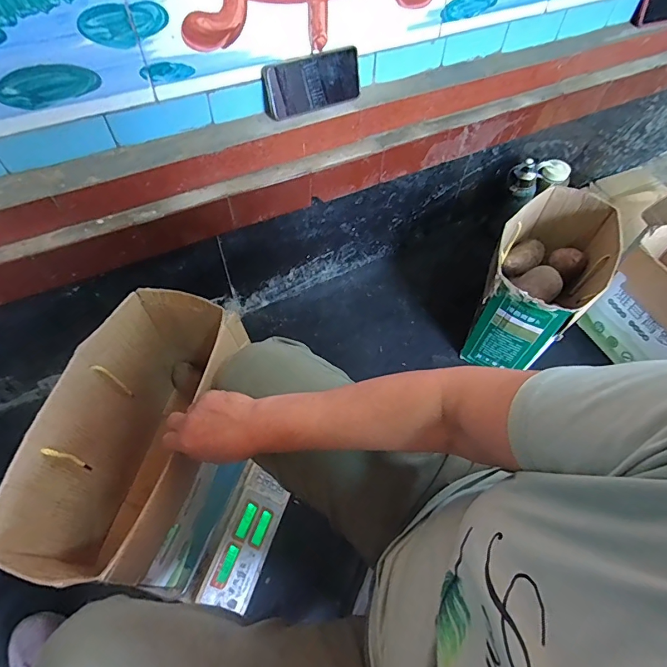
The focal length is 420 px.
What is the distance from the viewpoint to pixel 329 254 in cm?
99.2

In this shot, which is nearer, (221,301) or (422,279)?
(221,301)

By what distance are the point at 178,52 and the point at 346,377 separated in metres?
0.485

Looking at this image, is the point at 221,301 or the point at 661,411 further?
the point at 221,301

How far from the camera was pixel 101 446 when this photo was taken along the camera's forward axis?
2.107ft

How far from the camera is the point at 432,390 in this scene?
375mm

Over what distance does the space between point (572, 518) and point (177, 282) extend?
2.459ft

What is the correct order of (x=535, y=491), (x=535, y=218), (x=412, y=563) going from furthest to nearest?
1. (x=535, y=218)
2. (x=412, y=563)
3. (x=535, y=491)

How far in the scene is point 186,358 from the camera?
777mm

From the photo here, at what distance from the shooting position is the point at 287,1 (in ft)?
1.902

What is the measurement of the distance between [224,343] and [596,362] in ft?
2.855

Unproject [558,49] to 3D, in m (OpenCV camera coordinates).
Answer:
(0.462, -0.584, 0.868)

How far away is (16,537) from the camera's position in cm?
48.5

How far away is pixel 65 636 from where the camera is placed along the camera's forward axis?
317 millimetres

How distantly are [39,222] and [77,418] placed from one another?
0.281m

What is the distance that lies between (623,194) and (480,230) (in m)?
0.506

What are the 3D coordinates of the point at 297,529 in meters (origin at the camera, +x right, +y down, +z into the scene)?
(-0.064, 0.350, 0.755)

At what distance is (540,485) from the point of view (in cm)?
27.1

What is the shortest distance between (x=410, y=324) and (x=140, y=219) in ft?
2.053

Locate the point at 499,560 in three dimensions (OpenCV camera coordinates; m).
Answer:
(0.104, 0.142, 0.264)

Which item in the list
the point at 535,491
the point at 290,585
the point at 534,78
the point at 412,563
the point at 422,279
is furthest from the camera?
the point at 422,279

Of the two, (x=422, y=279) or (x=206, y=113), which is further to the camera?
(x=422, y=279)

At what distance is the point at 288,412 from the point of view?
1.428ft
